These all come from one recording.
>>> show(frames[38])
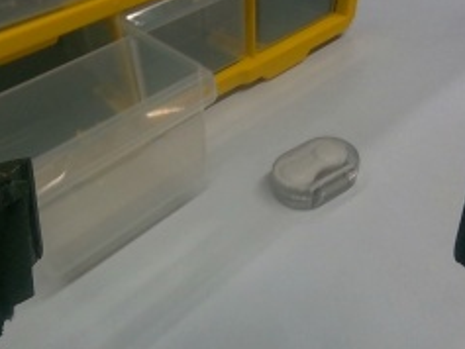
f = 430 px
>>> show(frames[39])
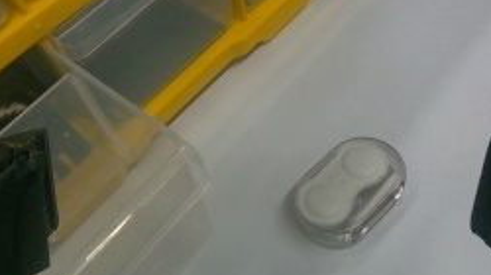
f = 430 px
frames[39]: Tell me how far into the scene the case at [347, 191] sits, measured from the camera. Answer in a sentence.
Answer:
The picture puts the case at [347, 191] at a depth of 21.7 centimeters.
